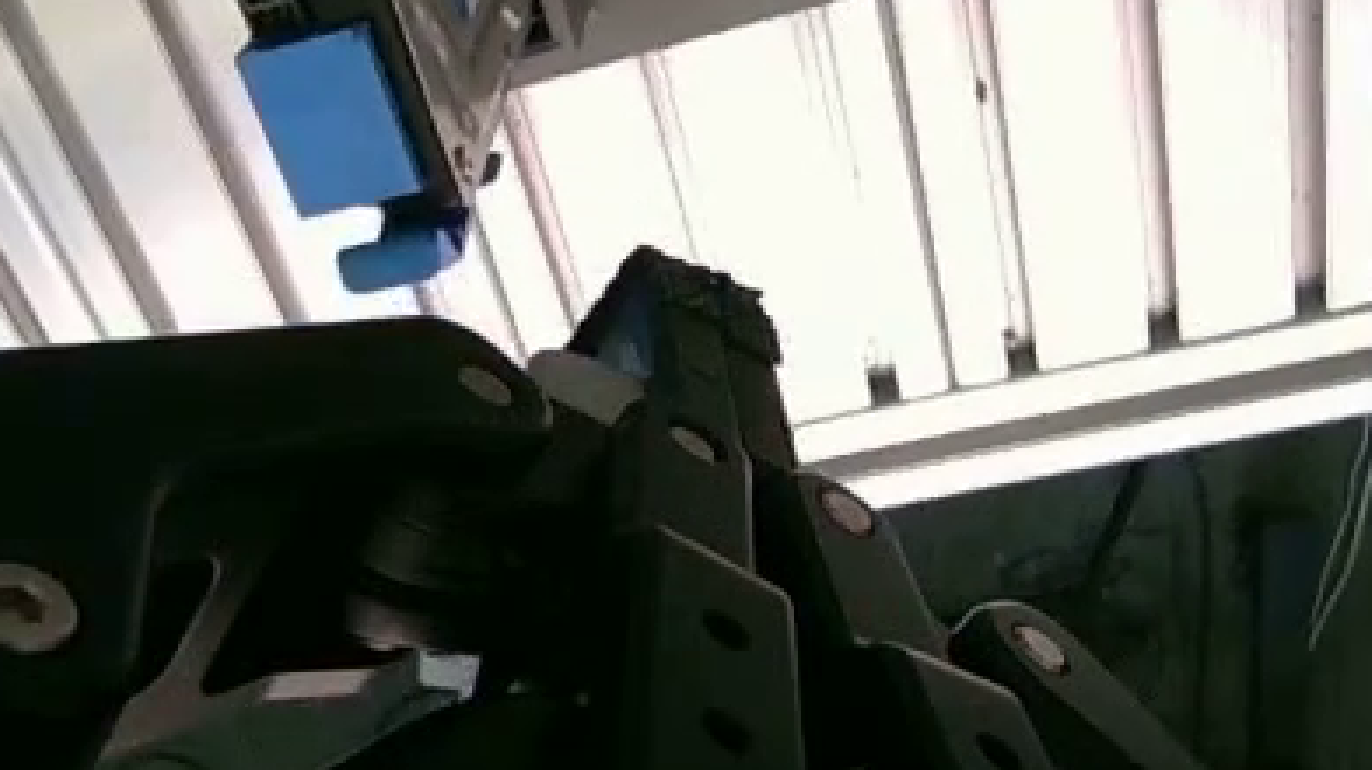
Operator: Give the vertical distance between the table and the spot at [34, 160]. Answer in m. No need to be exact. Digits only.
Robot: 0.00
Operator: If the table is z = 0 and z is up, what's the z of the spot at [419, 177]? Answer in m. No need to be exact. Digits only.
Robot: 0.16
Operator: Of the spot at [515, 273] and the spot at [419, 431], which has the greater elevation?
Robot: spot at [419, 431]
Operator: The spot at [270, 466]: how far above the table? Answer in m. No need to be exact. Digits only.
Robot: 0.28
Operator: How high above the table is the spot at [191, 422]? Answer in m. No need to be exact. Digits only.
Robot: 0.28
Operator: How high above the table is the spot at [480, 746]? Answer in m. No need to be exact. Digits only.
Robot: 0.30
